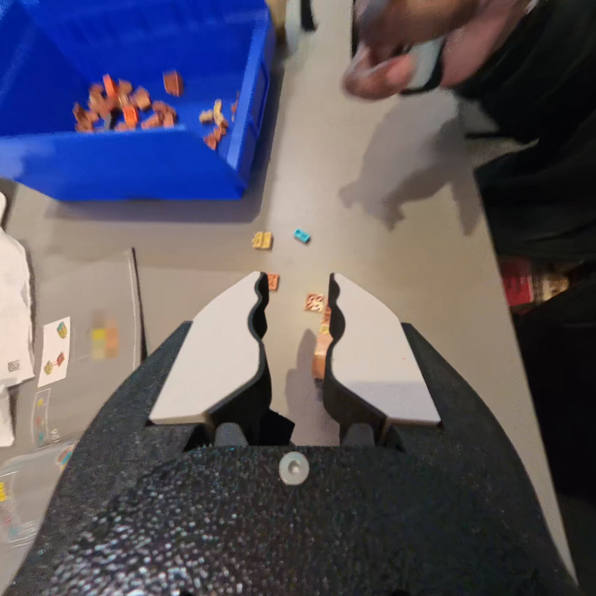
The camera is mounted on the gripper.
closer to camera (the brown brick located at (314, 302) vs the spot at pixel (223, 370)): the spot at pixel (223, 370)
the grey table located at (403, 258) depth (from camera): 22.8 cm
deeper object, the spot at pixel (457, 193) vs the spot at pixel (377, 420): the spot at pixel (457, 193)
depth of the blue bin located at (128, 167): 23.3 cm
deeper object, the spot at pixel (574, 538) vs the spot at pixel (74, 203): the spot at pixel (74, 203)
